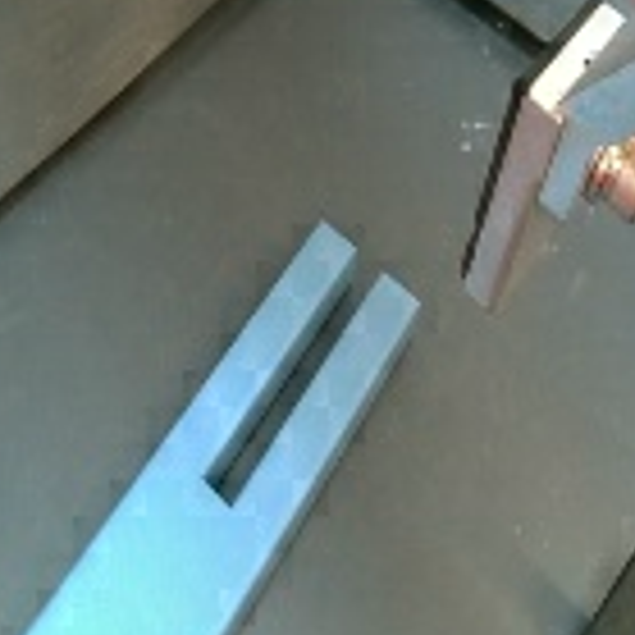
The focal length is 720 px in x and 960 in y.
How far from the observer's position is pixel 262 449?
0.222 m

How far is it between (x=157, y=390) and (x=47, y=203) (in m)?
0.071

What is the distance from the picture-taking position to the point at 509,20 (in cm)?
29.4

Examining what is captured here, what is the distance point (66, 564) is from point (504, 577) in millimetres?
125

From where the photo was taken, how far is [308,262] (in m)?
0.231

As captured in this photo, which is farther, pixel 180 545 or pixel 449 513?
pixel 449 513

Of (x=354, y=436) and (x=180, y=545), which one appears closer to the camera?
(x=180, y=545)

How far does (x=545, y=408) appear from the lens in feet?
0.765

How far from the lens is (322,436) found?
20.8 centimetres

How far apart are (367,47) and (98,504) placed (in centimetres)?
17.1

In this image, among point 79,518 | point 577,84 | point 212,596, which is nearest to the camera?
point 577,84

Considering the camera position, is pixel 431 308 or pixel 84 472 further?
pixel 431 308

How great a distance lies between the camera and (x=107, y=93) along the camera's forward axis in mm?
262

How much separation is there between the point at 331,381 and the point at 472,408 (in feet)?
0.159

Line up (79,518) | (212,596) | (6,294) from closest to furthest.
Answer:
(212,596), (79,518), (6,294)

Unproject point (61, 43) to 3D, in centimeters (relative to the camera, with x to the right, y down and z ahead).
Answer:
(-9.3, -7.4, 24.9)

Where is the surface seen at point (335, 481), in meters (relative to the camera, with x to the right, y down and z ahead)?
(0.005, 0.037, 0.220)

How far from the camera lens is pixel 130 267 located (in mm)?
244

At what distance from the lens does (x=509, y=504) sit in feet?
0.724

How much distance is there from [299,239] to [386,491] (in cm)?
7.3

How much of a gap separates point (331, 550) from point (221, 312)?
0.068 m

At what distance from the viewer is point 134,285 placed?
0.242m

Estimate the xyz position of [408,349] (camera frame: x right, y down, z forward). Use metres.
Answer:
(0.030, 0.007, 0.238)
